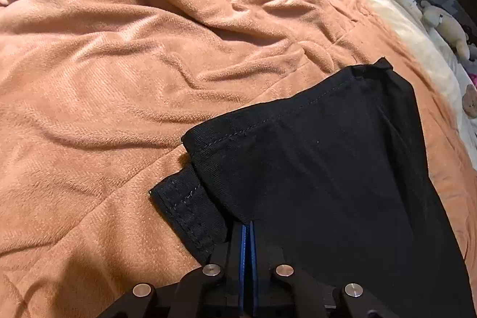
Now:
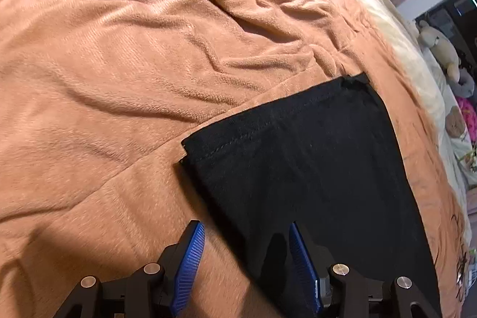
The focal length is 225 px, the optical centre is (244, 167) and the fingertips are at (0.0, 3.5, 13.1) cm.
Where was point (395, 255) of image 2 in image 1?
[420, 255]
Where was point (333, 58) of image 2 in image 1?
[328, 53]
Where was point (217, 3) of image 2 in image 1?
[190, 17]
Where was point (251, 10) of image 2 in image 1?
[227, 17]
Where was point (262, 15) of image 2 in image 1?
[239, 19]
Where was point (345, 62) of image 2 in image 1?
[342, 55]
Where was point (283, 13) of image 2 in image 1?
[266, 14]
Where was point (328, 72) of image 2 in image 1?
[324, 68]
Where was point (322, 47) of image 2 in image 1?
[314, 42]
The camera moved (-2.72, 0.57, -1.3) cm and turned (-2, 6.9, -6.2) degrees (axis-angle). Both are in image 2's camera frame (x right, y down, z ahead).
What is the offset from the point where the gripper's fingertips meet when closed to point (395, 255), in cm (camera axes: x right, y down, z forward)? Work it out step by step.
Same point in image 1: (420, 255)
Lens distortion: too large to triangulate
Depth ≈ 19.0 cm
Right of the camera ≈ 16.4 cm
Down from the camera ≈ 9.6 cm
From the fingertips = (right, down, depth) - fingertips = (16.4, 9.6, 19.0) - (0.0, 3.5, 13.1) = (16.4, 6.1, 5.9) cm
If I closed now, would that point be between the fingertips? no
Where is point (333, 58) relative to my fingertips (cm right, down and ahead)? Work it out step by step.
Same point in image 1: (328, 53)
Lens distortion: significant, but it mostly cancels in the depth
Corrected for the turn = (328, 53) rotated by (2, -6.9, 6.2) degrees = (311, 56)
Shift in x = 311 - 333 = -22 px
Pixels from centre = 311 - 244 = 67 px
Depth = (focal length * move right - pixels from centre * move ahead) / shift = (225 * (-2.72) - 67 * (-1.3)) / (-22) = (-612 - (-87.1)) / (-22) = -524.9 / (-22) = 23.9 cm
Right of the camera ≈ 10.9 cm
Down from the camera ≈ -13.4 cm
From the fingertips = (right, down, depth) - fingertips = (10.9, -13.4, 23.9) - (0.0, 3.5, 13.1) = (10.9, -16.9, 10.8) cm
If I closed now, would that point be between the fingertips? no
